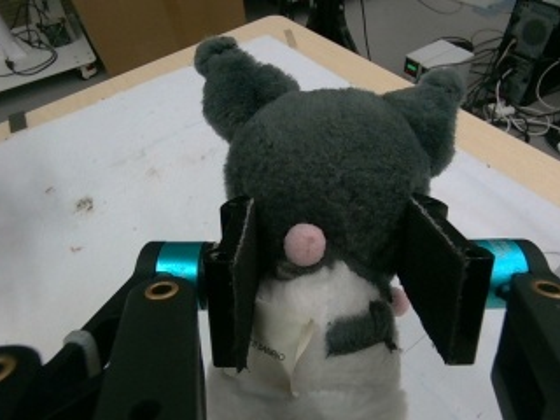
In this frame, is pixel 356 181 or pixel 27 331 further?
pixel 27 331

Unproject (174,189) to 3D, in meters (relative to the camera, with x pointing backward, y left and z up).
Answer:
(-0.383, 0.105, 0.020)

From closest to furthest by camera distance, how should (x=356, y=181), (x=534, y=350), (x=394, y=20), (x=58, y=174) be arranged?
(x=534, y=350) < (x=356, y=181) < (x=58, y=174) < (x=394, y=20)

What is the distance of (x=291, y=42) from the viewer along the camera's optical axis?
0.594 metres

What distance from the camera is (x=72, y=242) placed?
0.353m

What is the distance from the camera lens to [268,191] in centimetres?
8.2

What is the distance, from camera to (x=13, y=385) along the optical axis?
49 mm

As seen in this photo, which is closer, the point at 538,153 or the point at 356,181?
the point at 356,181

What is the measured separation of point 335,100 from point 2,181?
1.505 ft

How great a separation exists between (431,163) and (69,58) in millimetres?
2031

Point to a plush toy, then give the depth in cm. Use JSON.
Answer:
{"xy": [331, 165], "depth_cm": 7.8}

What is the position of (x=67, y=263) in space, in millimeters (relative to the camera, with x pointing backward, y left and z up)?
(-338, 186, -47)

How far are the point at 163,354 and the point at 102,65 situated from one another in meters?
2.055

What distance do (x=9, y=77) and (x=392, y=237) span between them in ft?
6.869

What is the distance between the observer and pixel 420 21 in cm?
194.9

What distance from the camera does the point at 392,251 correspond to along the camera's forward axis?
8.7 cm

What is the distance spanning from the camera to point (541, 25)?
1.239 m

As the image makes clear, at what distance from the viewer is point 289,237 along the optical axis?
77 millimetres
